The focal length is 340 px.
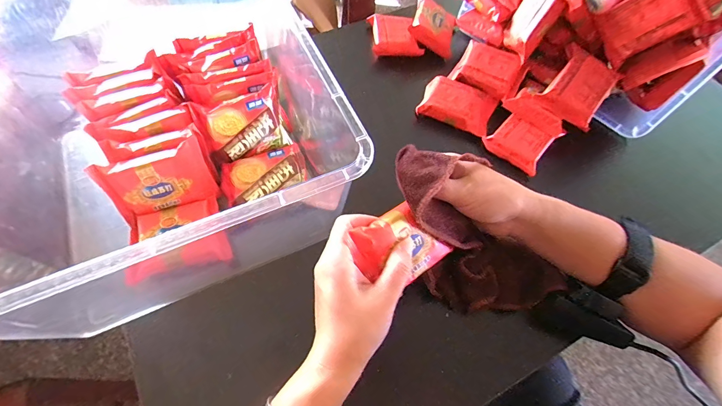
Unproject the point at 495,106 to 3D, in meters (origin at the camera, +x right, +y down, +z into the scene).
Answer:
(0.177, -0.127, 0.453)

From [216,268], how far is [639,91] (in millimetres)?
538

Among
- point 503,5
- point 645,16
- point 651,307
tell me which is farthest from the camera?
point 503,5

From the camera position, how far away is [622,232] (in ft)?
0.971

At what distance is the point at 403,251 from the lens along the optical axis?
27.2 centimetres

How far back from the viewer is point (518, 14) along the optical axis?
0.447 m

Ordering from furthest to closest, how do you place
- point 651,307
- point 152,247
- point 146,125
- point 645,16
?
point 645,16
point 146,125
point 651,307
point 152,247

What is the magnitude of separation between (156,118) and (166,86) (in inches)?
1.68

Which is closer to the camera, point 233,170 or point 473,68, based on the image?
point 233,170

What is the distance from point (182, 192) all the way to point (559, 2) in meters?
0.460

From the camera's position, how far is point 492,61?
1.476 feet

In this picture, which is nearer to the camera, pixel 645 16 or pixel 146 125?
pixel 146 125

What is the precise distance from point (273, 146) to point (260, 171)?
0.039 meters

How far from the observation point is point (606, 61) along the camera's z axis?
425mm

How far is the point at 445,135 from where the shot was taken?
1.490 ft

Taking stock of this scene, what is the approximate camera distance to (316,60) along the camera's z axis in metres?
0.275

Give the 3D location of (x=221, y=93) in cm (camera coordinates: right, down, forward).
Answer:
(-14.5, -11.4, 35.7)

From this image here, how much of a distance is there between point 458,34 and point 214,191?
42.9 centimetres

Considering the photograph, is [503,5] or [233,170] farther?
[503,5]

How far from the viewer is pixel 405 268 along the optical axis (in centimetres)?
26.0

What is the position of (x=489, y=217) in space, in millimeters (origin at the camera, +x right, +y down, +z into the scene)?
(109, 12, 293)

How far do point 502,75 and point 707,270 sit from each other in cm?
29.0

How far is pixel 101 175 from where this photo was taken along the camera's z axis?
12.31 inches
